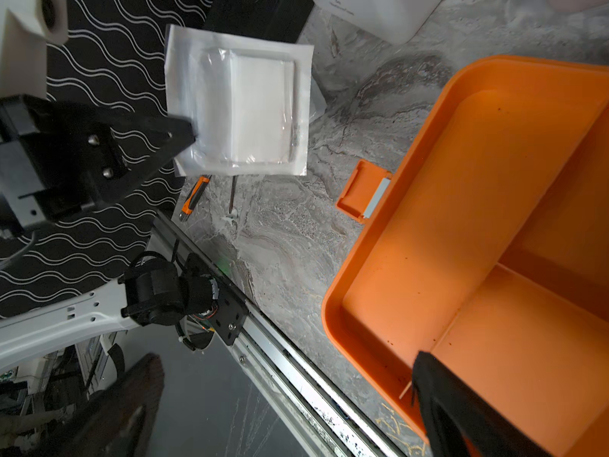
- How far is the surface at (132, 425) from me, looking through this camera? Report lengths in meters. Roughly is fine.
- 0.08 meters from the camera.
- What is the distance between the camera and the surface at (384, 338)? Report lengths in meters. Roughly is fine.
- Its depth is about 0.21 meters.
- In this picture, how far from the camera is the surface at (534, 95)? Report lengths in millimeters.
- About 170 millimeters from the camera.
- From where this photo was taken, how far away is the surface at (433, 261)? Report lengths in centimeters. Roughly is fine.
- It's about 20 centimeters away.
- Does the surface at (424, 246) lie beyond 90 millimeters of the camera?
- Yep
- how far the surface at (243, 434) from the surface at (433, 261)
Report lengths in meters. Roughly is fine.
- Straight line: 0.39 meters.
